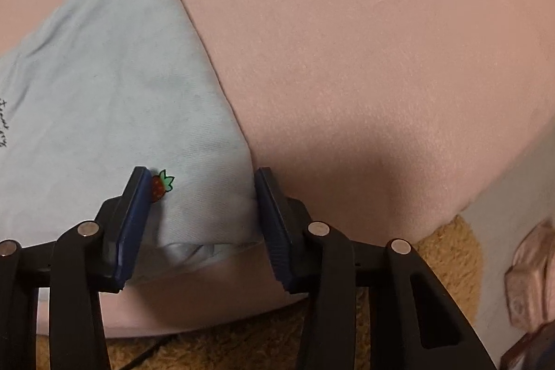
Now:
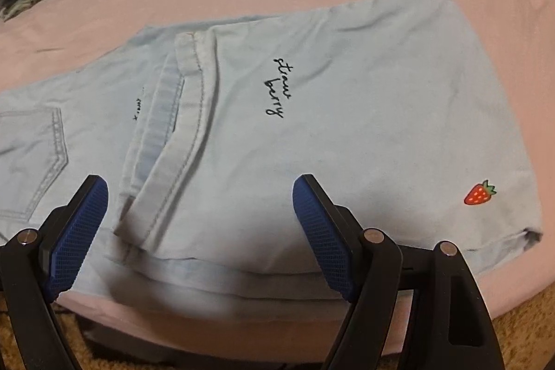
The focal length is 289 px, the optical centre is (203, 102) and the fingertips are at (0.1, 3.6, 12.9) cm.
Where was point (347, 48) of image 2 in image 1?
[37, 68]
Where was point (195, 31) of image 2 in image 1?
out of view
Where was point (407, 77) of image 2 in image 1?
[80, 78]
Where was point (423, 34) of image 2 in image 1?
[92, 25]
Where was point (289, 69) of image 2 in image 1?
[4, 105]
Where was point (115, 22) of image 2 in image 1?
out of view
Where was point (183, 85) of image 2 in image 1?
out of view
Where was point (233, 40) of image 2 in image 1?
out of view
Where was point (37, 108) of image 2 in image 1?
out of view
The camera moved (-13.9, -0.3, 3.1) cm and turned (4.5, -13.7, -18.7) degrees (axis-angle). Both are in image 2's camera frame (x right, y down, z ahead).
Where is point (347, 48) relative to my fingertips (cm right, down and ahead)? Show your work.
Same point in image 1: (37, 68)
Lens distortion: too large to triangulate
Depth ≈ 15.1 cm
Right of the camera ≈ 8.4 cm
Down from the camera ≈ -3.2 cm
Offset = (right, down, depth) - fingertips = (8.4, -3.2, 15.1) - (0.1, 3.6, 12.9) = (8.3, -6.8, 2.2) cm
Would closing now pinch that exact spot? no
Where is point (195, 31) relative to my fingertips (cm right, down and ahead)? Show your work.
Same point in image 1: out of view, so can't triangulate
Depth ≈ 19.7 cm
Right of the camera = (x - centre x) * depth / focal length = (195 - 203) * 19.7 / 289 = -0.5 cm
Down from the camera = (y - centre y) * depth / focal length = (31 - 102) * 19.7 / 289 = -4.8 cm
Offset = (right, down, depth) - fingertips = (-0.5, -4.8, 19.7) - (0.1, 3.6, 12.9) = (-0.6, -8.4, 6.8) cm
Would closing now pinch that exact spot? no
